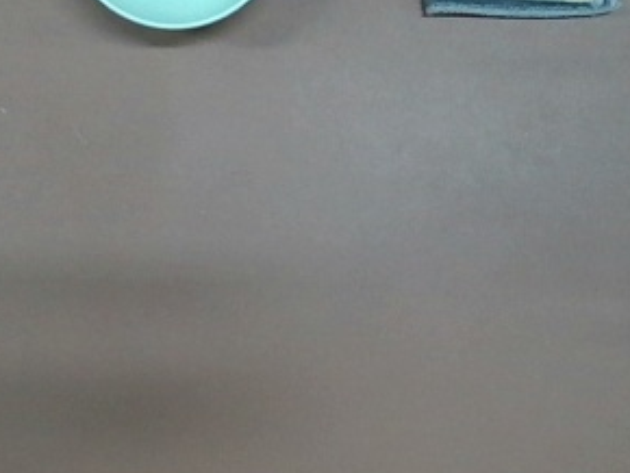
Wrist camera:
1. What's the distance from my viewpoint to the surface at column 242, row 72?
I'd estimate 56 cm.
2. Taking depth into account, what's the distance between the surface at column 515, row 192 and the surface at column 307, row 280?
About 15 cm apart.
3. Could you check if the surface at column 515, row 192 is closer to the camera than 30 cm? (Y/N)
N
